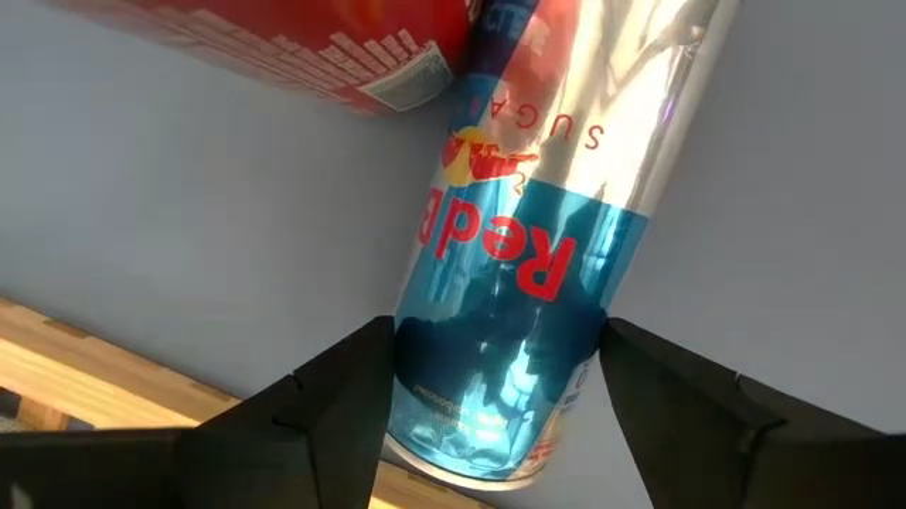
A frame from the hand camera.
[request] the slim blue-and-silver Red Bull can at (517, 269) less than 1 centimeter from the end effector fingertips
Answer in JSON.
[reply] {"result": false}
